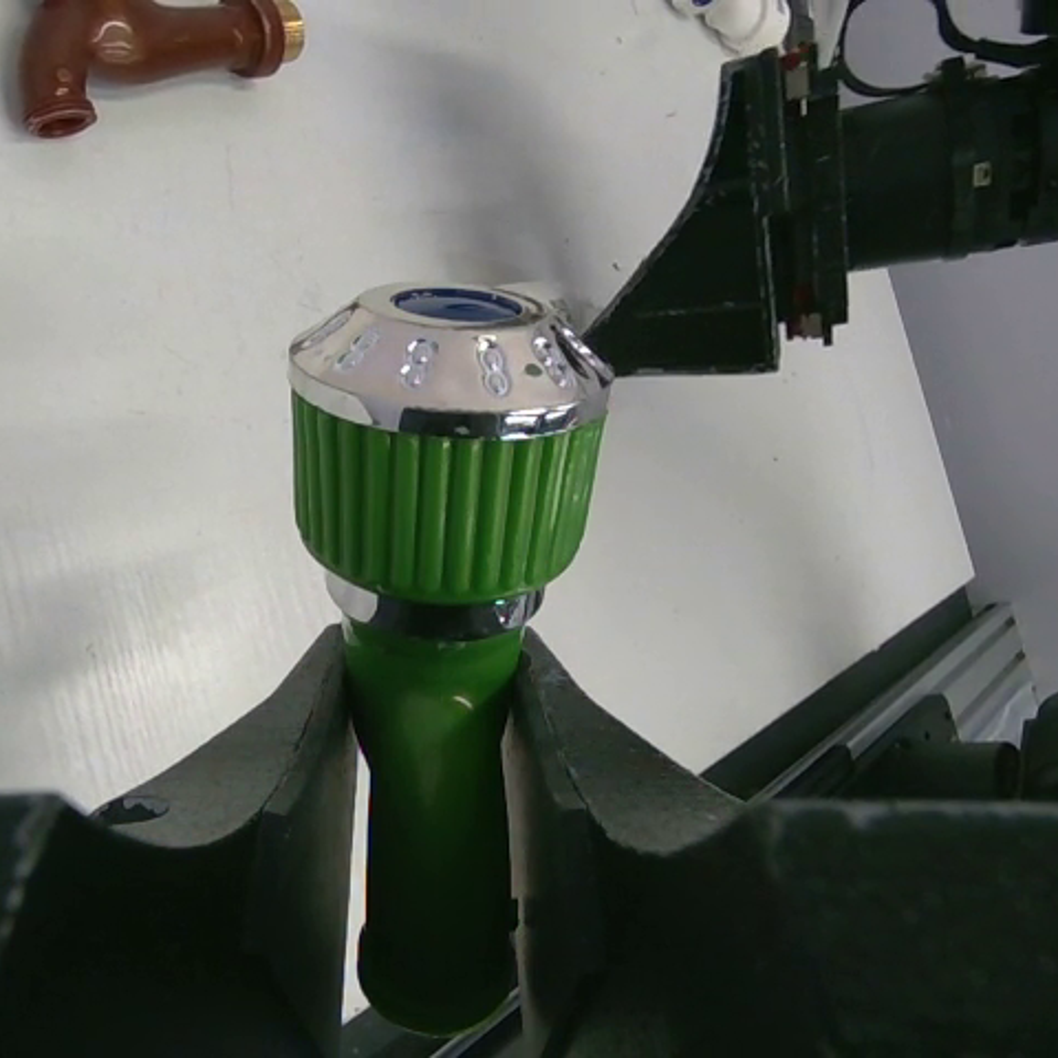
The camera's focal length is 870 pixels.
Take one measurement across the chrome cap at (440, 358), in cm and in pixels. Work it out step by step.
True span ≈ 3.8 cm
Edge pixels: (291, 349), (610, 370)
Span in pixels = sqrt((610 - 291)^2 + (370 - 349)^2) = 320 px
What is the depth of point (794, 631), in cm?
48.3
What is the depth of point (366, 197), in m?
0.330
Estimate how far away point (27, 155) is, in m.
0.247
